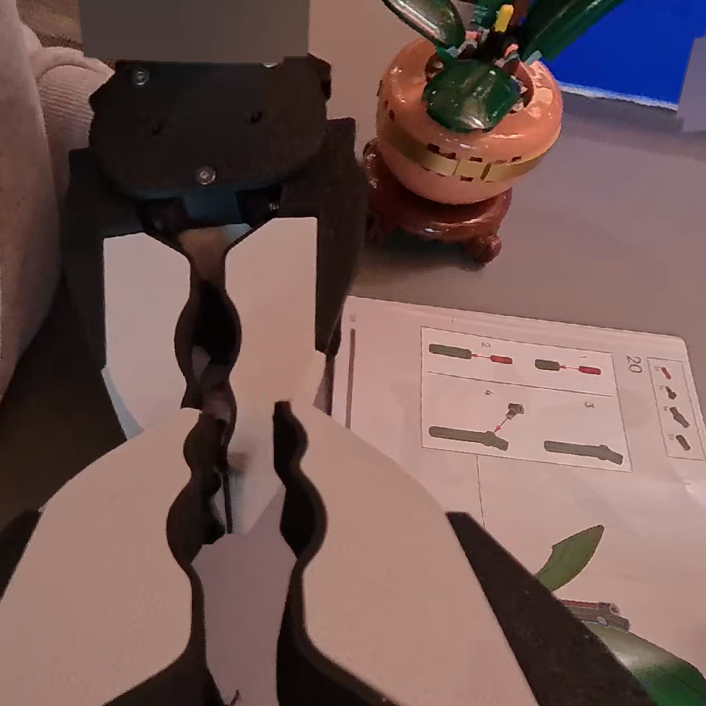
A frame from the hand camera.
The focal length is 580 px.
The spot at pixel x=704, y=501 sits 0.281 m from the camera.
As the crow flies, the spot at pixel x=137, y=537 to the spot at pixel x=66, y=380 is 0.191 m.
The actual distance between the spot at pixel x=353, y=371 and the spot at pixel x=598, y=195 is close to 0.198 m.
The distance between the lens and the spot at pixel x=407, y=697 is 0.062 m.
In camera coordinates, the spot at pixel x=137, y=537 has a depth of 0.080 m.
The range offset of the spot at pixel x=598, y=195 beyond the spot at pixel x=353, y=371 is 0.107 m.
